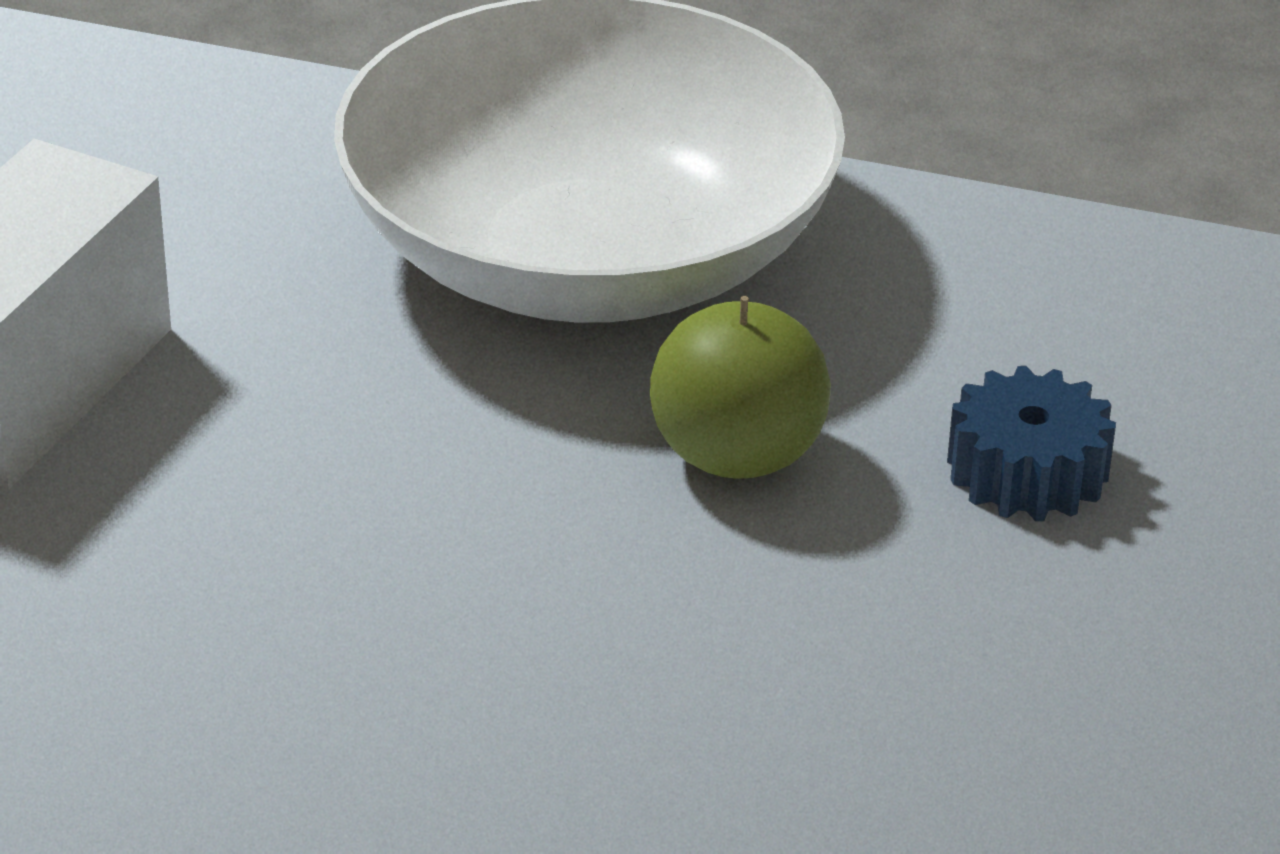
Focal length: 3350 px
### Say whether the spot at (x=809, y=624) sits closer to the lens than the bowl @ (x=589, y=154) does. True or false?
True

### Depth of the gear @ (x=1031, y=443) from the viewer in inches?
44

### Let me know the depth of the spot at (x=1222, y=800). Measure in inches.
40

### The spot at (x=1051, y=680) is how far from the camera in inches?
41

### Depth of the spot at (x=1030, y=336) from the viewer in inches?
47

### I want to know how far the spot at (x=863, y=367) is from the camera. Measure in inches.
46

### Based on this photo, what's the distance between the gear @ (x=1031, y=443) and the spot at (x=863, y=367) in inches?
4

